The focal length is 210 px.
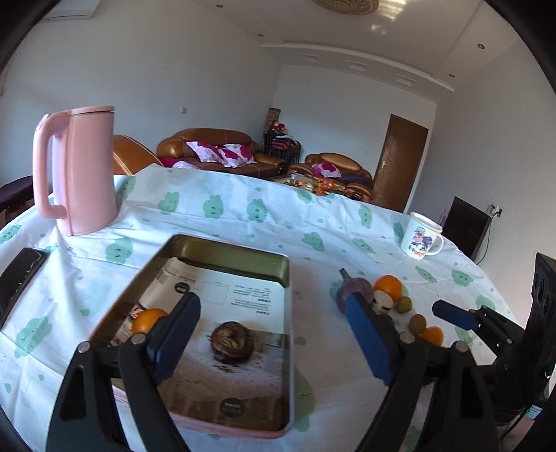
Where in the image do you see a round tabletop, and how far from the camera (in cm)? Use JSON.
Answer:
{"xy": [243, 222], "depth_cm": 41.6}

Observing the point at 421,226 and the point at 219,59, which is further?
the point at 219,59

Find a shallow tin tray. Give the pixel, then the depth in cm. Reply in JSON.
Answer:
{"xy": [222, 250], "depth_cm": 26.0}

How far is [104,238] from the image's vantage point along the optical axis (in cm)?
26.0

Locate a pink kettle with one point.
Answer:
(78, 170)

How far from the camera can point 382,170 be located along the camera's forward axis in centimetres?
383.6

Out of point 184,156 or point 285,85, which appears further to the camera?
point 285,85

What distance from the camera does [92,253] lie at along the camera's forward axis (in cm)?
22.4

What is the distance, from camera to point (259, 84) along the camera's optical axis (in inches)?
137.68

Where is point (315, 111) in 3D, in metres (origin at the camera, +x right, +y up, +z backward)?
(0.937, 2.730, -3.955)

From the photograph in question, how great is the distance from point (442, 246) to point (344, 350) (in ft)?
1.613

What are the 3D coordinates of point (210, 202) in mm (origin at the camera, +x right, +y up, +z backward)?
(-129, 75, -432)

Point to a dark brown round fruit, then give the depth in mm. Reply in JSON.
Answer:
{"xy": [231, 342], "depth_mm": 161}

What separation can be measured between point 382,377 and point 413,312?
0.909 feet

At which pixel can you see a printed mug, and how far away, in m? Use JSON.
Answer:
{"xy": [422, 235], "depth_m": 0.421}

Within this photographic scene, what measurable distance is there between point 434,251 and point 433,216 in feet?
10.109

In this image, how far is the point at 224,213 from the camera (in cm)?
43.0

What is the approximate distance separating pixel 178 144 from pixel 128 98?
901 mm

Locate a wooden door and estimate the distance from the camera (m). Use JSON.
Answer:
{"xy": [399, 163], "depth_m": 3.644}

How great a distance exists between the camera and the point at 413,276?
1.196 feet

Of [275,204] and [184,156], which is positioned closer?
[275,204]

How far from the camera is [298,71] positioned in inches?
146.40

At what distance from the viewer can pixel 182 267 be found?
25.8cm
